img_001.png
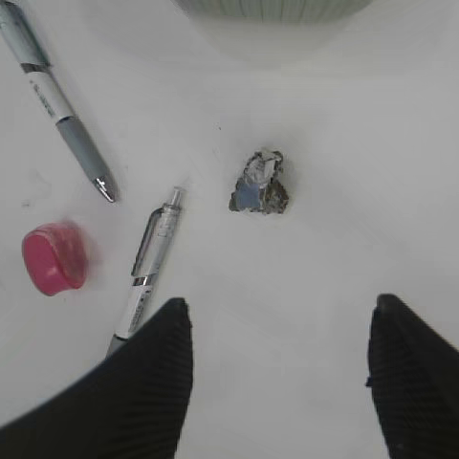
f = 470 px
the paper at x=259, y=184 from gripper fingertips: 5.5 in
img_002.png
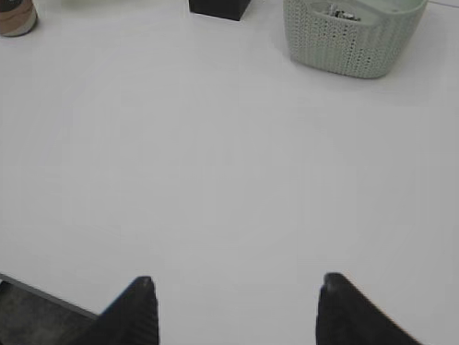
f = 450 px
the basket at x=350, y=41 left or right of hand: right
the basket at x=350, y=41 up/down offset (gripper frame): 0.8 in up
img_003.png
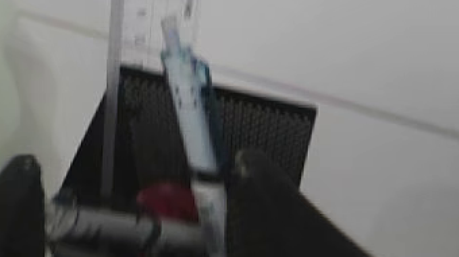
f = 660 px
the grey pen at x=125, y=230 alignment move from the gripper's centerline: 0.1 in left and 2.7 in down
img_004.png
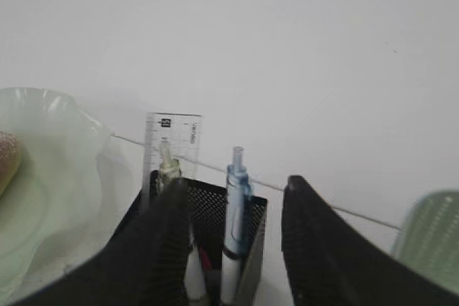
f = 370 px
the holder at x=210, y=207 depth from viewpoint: 9.0 in
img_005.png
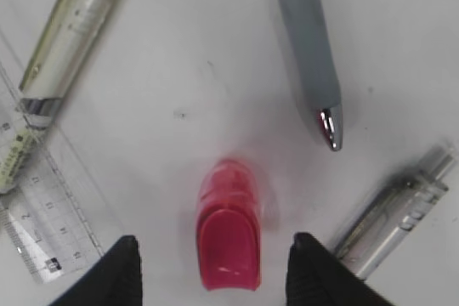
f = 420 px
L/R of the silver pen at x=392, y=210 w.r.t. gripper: right
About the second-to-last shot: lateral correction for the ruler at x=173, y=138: left
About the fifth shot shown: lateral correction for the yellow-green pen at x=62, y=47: left
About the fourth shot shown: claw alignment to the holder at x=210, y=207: 0.5 in left and 3.0 in down
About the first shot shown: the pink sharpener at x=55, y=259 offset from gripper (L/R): 4.7 in left
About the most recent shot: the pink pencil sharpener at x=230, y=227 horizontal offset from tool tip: 0.2 in right
